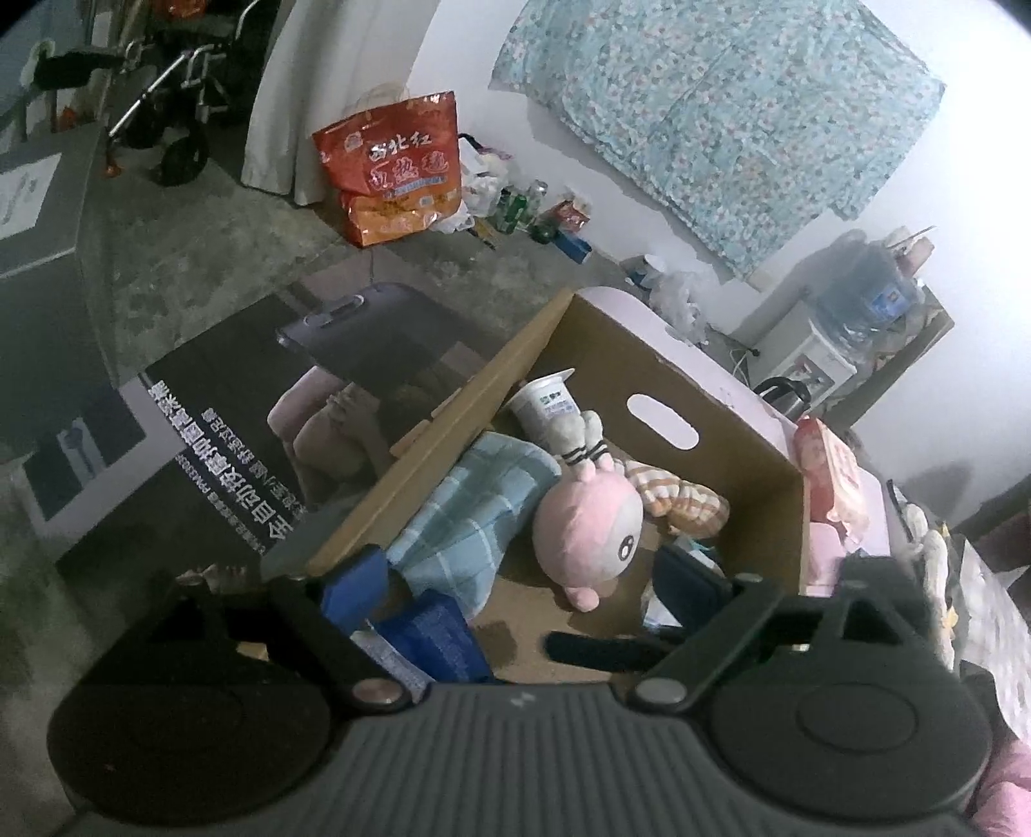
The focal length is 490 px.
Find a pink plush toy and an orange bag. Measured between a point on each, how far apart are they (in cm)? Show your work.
Pink plush toy: pixel (588, 518), depth ≈ 30.8 cm
Orange bag: pixel (392, 158), depth ≈ 112.9 cm
Offset in the image plane ≈ 91.3 cm
Depth offset = 112.9 − 30.8 = 82.1 cm
Straight-line distance = √(offset in the image plane² + depth offset²) = √(91.3² + 82.1²) = 122.8 cm
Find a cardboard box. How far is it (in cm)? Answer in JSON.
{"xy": [732, 460], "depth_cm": 42.9}
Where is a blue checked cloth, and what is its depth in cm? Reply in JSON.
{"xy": [449, 550], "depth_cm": 30.3}
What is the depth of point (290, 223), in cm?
115.7
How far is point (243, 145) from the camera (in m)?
1.18
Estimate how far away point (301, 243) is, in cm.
113.4
